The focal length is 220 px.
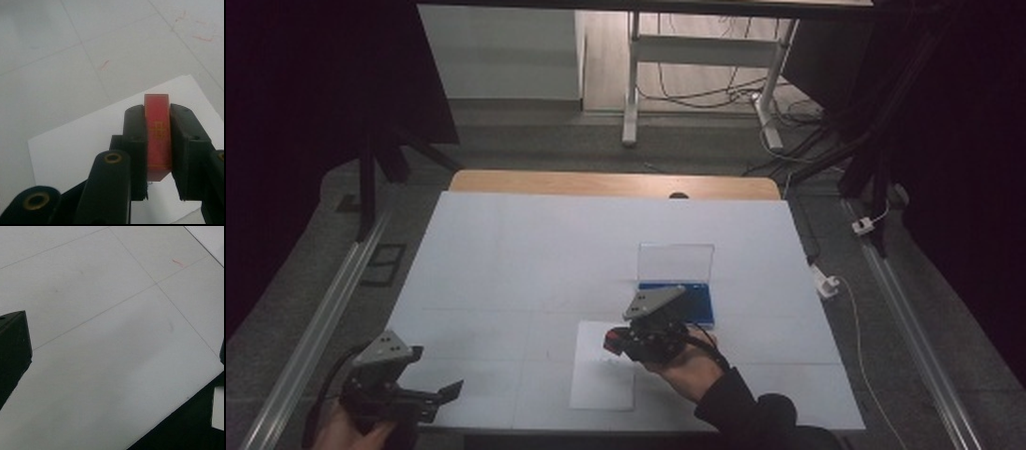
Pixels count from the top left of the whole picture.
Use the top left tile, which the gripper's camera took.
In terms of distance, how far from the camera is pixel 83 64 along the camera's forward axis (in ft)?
0.72

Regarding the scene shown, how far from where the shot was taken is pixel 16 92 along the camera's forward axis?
0.717ft

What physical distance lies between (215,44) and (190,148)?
6.73 inches

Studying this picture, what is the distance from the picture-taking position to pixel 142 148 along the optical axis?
76mm

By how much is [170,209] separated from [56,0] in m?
0.26

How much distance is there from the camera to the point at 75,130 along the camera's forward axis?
0.614ft

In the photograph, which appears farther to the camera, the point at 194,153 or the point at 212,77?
the point at 212,77

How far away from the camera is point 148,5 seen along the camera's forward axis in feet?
0.81

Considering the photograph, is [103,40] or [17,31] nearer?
[103,40]

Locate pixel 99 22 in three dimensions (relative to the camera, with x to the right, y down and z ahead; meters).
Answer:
(-0.013, -0.099, 0.246)

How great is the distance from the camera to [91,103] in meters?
0.20

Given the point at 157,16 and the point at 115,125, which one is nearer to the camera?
the point at 115,125

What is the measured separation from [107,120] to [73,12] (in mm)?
150

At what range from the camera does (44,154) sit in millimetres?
182

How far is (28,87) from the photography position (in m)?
0.22

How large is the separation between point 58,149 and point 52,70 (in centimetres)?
8.5

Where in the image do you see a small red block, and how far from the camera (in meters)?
(157,134), 0.092 meters

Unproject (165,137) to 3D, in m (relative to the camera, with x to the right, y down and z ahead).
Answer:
(0.023, 0.011, 0.091)
